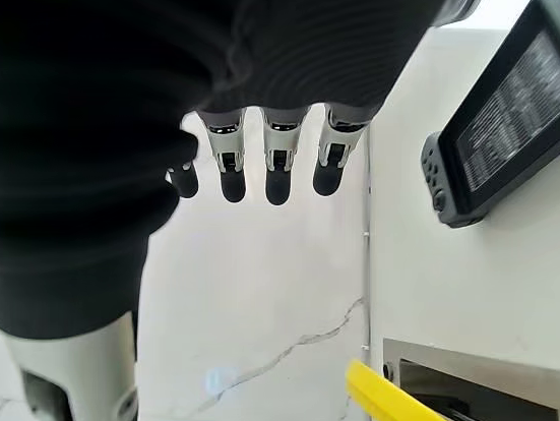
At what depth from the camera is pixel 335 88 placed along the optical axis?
0.090 metres

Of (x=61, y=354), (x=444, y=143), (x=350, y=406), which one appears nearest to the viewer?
(x=61, y=354)

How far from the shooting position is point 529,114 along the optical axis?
0.223 m

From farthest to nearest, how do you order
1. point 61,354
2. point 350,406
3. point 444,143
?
point 350,406
point 444,143
point 61,354

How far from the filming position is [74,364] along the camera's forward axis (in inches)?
2.42

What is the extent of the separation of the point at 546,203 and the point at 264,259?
47.3 cm

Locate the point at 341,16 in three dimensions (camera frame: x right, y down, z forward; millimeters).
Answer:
(12, -39, 69)

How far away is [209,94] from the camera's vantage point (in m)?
0.073

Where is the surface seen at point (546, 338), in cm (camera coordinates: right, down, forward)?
(18.1, 8.8, 22.7)

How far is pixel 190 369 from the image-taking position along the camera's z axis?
0.578 metres

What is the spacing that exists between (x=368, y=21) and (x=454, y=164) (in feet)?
0.889

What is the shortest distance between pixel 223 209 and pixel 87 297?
63.2 cm

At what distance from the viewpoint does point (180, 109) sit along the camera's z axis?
63 millimetres

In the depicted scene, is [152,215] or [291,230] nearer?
[152,215]

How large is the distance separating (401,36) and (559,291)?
0.763 feet

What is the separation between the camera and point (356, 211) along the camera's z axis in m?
0.683

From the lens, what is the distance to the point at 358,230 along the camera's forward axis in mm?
670

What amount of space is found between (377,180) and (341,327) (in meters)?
0.319

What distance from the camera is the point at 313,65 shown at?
0.266 ft

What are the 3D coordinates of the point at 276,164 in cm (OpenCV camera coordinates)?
(-0.2, -2.5, 18.3)

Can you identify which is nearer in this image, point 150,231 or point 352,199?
point 150,231

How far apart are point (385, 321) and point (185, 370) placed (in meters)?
0.384

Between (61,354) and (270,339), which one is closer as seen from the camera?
(61,354)
